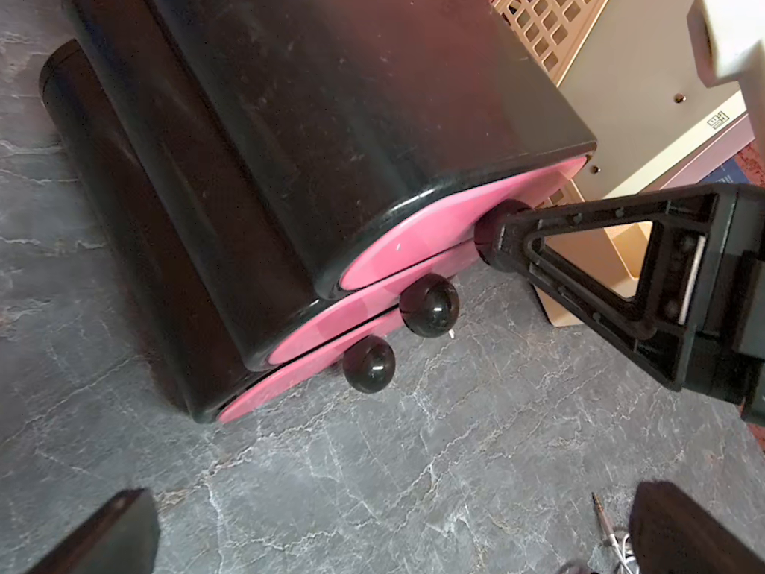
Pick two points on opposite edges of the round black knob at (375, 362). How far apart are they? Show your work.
True span ≈ 3.0 cm
Edges: (345, 377), (394, 353)
Span in the image = √((394 − 345)² + (377 − 353)²) = 55 px
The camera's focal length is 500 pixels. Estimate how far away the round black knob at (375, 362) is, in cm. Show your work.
Depth = focal length × true span ÷ span in the image = 500 × 3.0 ÷ 55 = 27.3 cm
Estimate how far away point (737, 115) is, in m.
0.396
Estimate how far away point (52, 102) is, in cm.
25.9
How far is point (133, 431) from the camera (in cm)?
23.4
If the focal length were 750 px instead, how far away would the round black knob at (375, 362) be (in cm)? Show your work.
Depth = focal length × true span ÷ span in the image = 750 × 3.0 ÷ 55 = 40.9 cm
